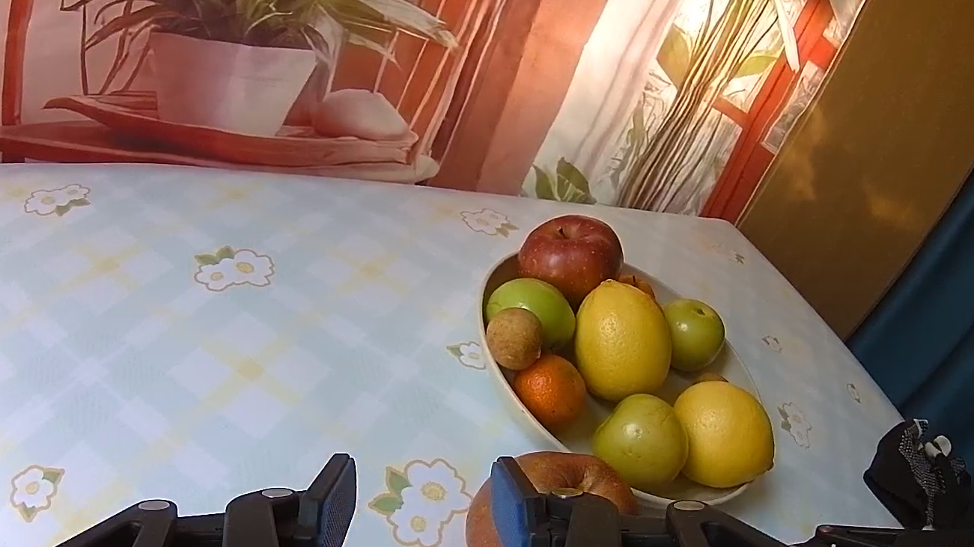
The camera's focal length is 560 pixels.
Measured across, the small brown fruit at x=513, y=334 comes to 2.6 cm.
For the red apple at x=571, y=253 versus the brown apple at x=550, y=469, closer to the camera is the brown apple.
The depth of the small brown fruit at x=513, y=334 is 25.0 cm.
